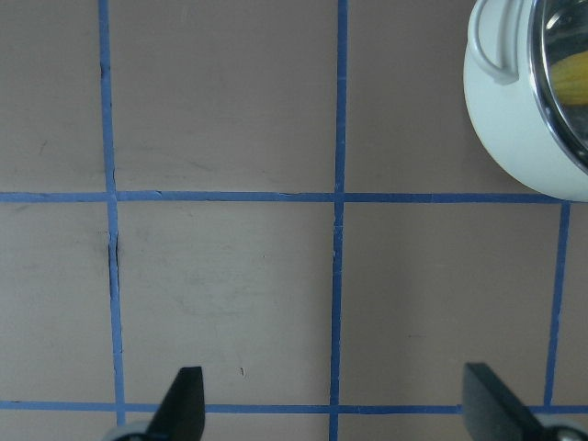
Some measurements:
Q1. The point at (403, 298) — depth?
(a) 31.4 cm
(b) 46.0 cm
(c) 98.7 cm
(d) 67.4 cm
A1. (b)

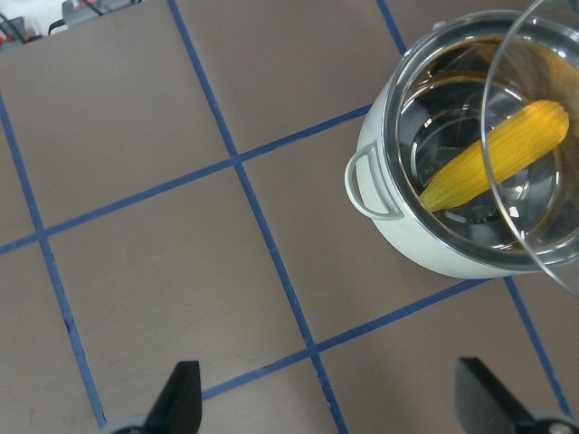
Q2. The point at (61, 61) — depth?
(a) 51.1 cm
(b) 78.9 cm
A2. (a)

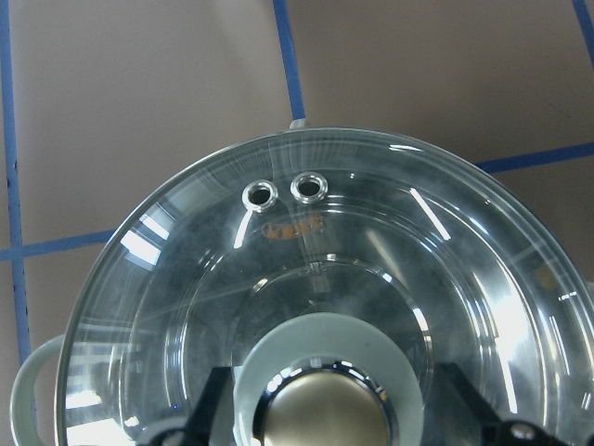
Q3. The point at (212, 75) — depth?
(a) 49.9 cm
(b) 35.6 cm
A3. (b)

